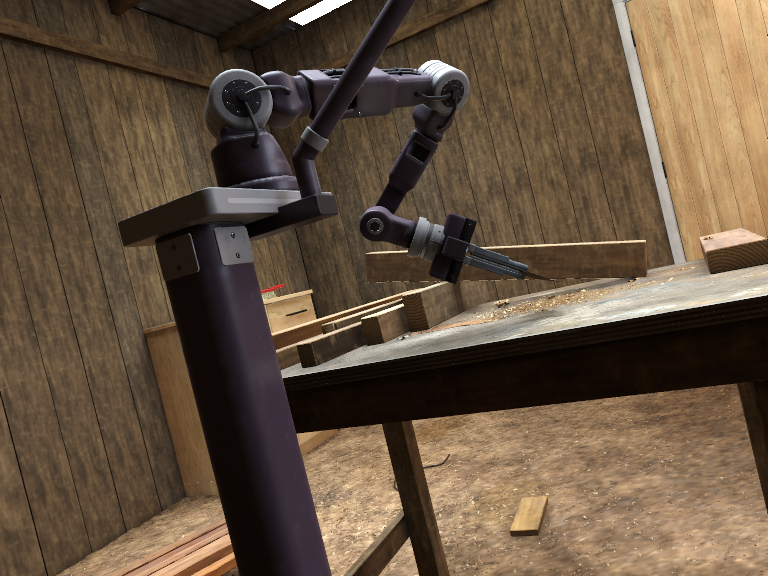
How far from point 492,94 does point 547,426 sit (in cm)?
202.7

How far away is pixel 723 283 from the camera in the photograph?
831 mm

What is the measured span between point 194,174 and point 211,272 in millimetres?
3082

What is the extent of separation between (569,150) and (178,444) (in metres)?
2.701

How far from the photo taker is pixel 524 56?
3443mm

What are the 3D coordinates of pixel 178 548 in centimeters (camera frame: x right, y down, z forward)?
(-75.1, 95.2, 211.9)

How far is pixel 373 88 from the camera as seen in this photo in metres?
0.855

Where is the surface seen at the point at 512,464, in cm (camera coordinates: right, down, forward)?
(51.4, 70.6, 231.8)

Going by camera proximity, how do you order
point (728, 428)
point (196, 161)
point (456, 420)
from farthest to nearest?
1. point (196, 161)
2. point (456, 420)
3. point (728, 428)

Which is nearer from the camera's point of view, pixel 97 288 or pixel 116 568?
pixel 116 568

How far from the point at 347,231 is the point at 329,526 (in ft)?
7.739

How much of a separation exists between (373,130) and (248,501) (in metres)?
3.532

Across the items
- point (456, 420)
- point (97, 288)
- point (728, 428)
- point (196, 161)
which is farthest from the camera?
point (196, 161)

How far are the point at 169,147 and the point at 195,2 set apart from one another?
0.903m

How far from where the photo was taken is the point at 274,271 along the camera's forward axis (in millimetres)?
3991

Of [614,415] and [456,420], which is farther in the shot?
[456,420]

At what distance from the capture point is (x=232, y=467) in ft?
2.153

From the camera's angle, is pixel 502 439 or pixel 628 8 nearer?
pixel 502 439

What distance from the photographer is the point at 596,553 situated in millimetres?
1541

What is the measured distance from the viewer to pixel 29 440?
235.0 centimetres

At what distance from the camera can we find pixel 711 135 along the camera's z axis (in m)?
3.080

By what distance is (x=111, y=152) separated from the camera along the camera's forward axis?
9.841ft

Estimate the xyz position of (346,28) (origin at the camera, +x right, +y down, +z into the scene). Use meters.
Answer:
(-0.254, -1.757, 3.926)
